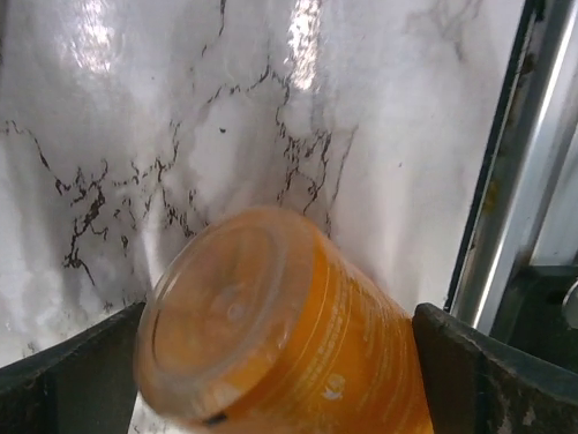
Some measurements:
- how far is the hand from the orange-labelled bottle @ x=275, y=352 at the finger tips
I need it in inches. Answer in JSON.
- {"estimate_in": 1.9}
